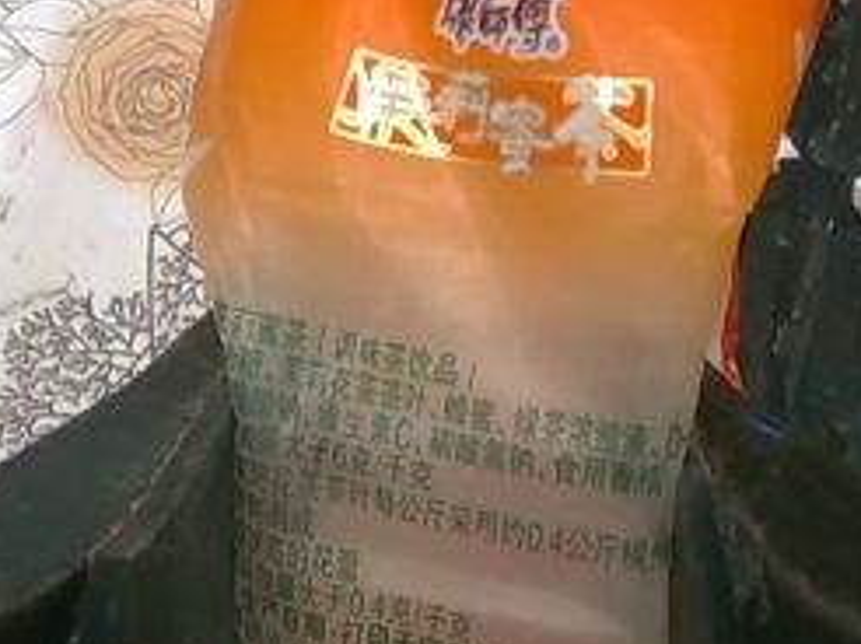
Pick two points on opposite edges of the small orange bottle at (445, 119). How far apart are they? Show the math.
Actual size ≈ 4.3 cm
Edges: (203, 77), (765, 176)
Apparent size = √((765 − 203)² + (176 − 77)²) = 571 px
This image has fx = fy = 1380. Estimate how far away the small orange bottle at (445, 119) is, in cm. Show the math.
Depth = focal length × actual size / apparent size = 1380 × 4.3 / 571 = 10.4 cm
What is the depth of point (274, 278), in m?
0.101
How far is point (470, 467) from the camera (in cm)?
9.6
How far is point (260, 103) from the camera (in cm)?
10.3
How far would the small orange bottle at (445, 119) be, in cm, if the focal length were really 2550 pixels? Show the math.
Depth = focal length × actual size / apparent size = 2550 × 4.3 / 571 = 19.2 cm
